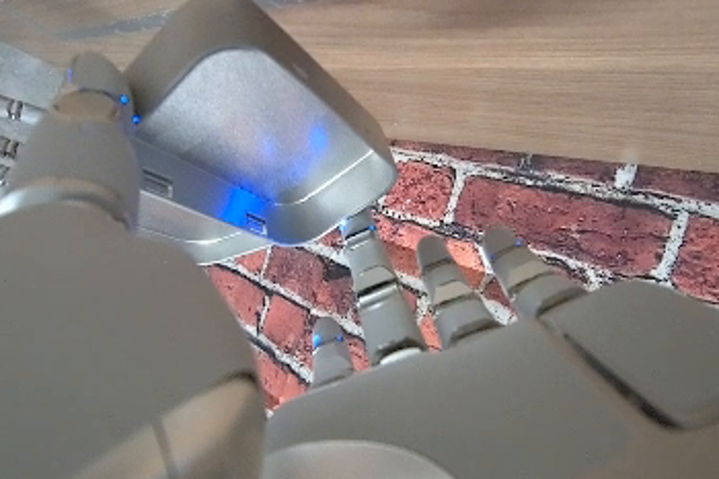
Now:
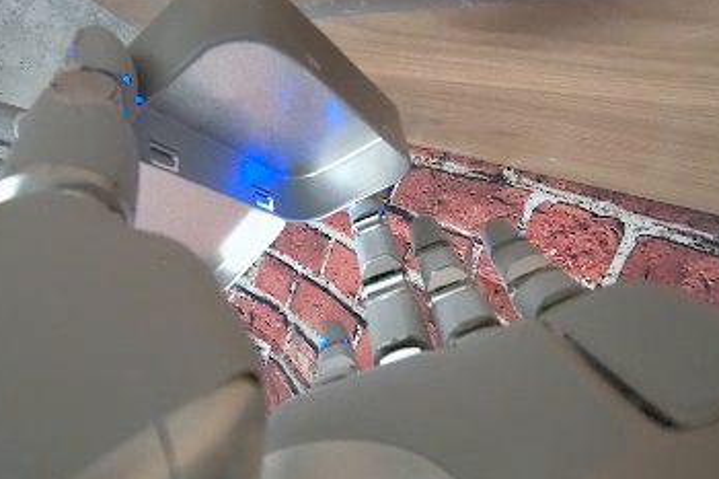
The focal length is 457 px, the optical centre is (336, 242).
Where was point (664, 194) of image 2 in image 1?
[476, 141]
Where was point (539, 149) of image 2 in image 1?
[381, 117]
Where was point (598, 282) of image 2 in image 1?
[441, 220]
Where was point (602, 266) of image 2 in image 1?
[443, 206]
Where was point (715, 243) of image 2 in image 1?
[515, 174]
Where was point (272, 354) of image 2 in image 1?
hidden
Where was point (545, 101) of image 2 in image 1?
[365, 77]
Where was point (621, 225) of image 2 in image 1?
[453, 171]
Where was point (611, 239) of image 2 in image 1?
[447, 184]
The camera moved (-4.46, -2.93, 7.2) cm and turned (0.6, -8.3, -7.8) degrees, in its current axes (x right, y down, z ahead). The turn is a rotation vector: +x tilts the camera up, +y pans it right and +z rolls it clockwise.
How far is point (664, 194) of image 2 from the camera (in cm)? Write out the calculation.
In image 1: (476, 141)
Lens distortion: small, but non-square pixels can throw off triangulation
Depth ~ 36.7 cm
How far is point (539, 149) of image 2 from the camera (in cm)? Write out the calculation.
In image 1: (381, 117)
Lens distortion: small, but non-square pixels can throw off triangulation
Depth ~ 39.8 cm
